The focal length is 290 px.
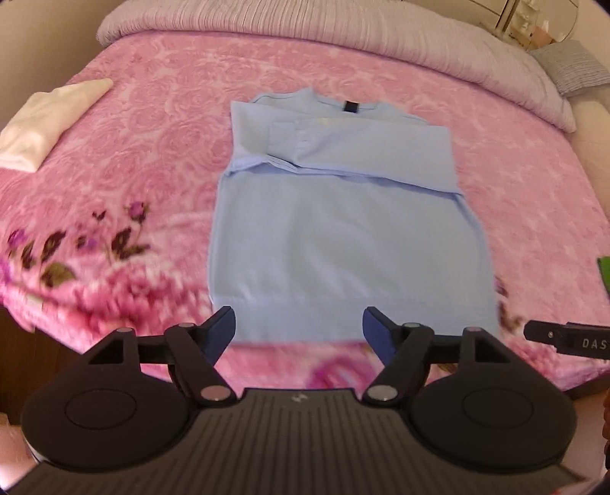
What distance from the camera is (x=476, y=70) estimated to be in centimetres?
68.0

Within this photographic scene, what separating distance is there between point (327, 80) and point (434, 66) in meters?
0.425

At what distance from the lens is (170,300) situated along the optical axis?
0.331 metres

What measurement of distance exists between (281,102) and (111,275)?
0.449m

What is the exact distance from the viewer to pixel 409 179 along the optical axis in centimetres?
46.1

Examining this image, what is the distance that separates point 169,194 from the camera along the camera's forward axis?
1.344 feet

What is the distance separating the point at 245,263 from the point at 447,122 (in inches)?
23.81

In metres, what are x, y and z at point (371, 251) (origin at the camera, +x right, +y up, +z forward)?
(0.102, -0.009, 0.388)

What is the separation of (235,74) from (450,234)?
590 mm

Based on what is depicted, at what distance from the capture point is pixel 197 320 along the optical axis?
32.6cm

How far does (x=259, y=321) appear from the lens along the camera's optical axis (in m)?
0.328

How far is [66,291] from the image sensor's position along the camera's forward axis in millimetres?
305

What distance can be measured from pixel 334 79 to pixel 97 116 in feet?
1.900

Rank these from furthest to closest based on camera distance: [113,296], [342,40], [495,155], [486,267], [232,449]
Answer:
[342,40] → [495,155] → [486,267] → [113,296] → [232,449]

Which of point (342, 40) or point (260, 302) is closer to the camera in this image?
point (260, 302)

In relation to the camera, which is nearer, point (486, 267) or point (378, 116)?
point (486, 267)

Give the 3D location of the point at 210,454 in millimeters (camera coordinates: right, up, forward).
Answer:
(-16, -39, 41)

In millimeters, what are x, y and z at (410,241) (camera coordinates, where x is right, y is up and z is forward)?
(167, 6, 406)

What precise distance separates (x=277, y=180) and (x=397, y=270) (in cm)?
22.3

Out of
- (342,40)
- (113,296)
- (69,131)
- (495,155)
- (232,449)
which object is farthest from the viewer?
(342,40)

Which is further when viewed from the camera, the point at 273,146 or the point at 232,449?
the point at 273,146

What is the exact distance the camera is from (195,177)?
1.417ft

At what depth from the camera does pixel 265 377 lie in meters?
0.310
